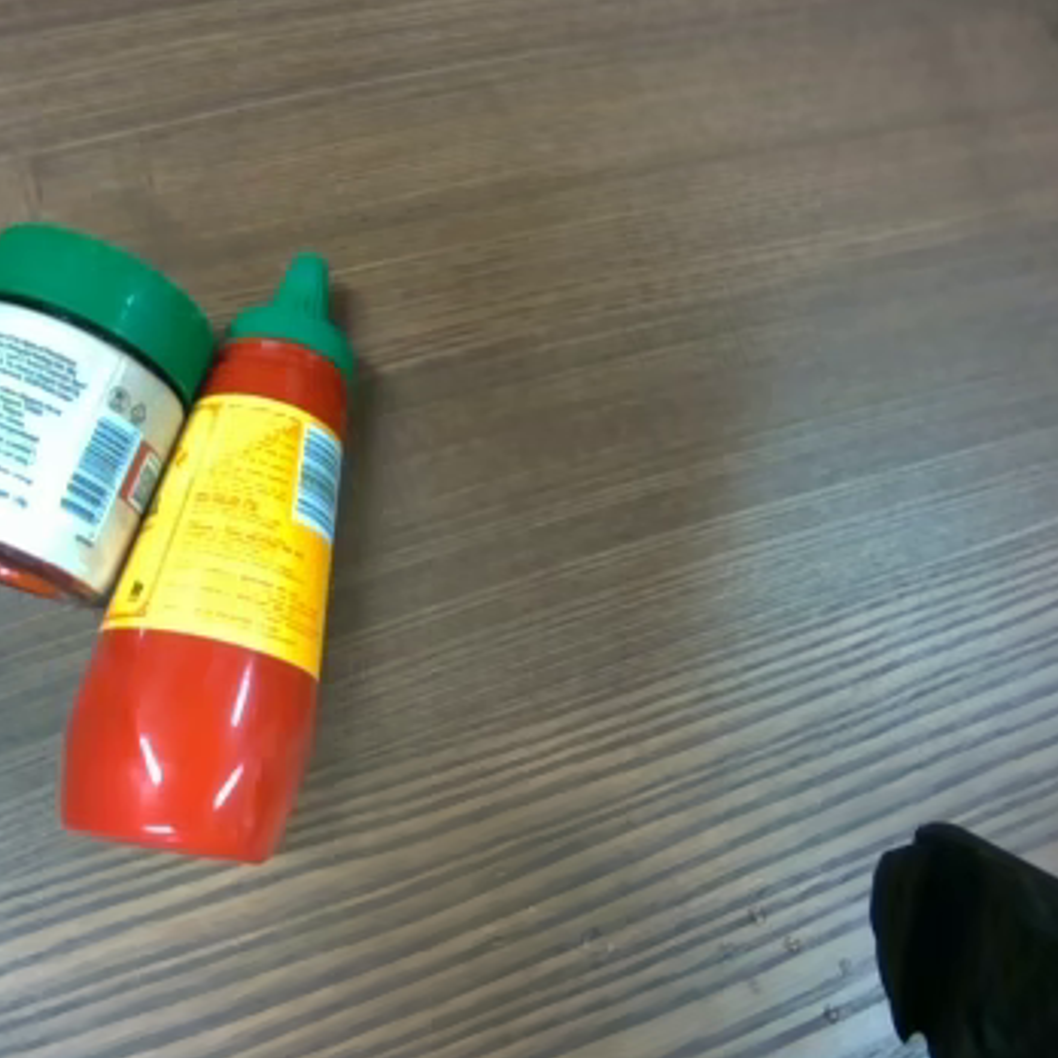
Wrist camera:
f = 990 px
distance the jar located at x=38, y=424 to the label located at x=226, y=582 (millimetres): 59
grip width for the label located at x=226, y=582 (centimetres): 5
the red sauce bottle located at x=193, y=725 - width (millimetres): 49
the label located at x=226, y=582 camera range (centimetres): 25
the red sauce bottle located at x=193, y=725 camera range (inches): 9
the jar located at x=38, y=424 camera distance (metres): 0.24
